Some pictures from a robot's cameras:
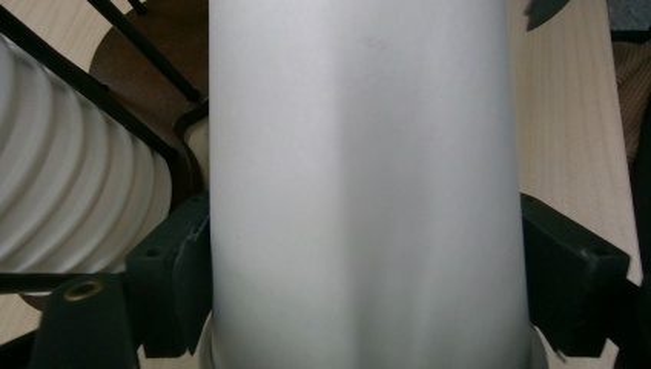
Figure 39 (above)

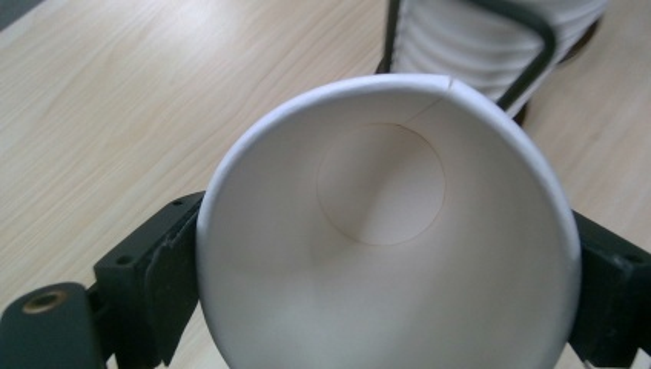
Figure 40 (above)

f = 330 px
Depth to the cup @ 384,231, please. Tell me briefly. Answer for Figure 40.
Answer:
That's 11.6 cm.
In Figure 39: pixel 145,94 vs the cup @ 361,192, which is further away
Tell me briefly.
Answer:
Pixel 145,94 is more distant.
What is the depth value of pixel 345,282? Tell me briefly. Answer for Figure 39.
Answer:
About 5.2 cm from the camera.
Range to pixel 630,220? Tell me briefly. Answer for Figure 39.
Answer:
The camera is 14.0 cm from pixel 630,220.
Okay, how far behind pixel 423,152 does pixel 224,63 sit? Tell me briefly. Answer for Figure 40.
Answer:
15.8 cm farther.
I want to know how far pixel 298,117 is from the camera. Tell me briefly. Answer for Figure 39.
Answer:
5.2 cm, roughly.
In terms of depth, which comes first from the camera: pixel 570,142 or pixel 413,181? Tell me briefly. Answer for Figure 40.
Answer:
That's pixel 413,181.
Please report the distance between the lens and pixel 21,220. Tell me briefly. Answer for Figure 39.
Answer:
It's roughly 10.5 cm from the lens.
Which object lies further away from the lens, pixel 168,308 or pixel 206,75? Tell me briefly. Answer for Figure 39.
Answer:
Pixel 206,75 is further away.
